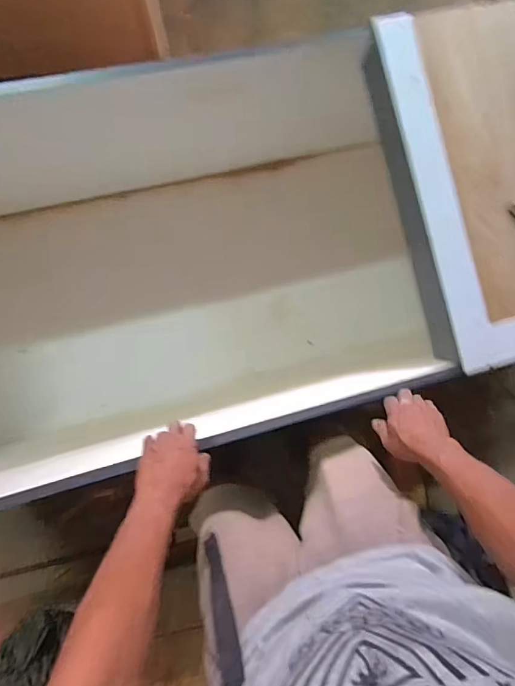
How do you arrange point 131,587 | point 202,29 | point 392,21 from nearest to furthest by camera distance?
point 131,587 < point 392,21 < point 202,29

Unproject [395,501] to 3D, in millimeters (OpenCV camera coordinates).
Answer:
(200, 219, 593)

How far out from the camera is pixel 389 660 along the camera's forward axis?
277 mm

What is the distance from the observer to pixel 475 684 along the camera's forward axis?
0.810 ft

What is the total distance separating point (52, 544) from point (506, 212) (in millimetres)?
1547

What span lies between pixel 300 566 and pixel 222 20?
4.711 feet

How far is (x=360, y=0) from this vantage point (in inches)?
44.53

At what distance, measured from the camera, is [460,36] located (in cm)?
69.5

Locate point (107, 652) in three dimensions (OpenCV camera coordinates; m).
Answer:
(-0.115, 0.243, 0.371)

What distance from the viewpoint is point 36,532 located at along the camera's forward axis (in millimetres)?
1406

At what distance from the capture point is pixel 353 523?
57.4 centimetres

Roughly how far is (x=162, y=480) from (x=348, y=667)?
1.130ft

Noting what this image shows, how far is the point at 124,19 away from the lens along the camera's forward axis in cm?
105.3

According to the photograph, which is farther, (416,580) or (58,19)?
(58,19)

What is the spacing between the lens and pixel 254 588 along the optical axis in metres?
0.583

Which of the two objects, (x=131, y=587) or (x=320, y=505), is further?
(x=320, y=505)

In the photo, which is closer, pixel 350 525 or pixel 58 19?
pixel 350 525

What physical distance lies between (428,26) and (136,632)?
991mm

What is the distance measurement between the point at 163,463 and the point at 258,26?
4.197 feet

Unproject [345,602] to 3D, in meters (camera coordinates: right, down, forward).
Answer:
(0.088, 0.242, 0.414)

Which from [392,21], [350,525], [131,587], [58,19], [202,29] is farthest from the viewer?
[202,29]

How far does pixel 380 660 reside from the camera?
28.1 cm

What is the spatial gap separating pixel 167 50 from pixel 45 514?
1.427 meters
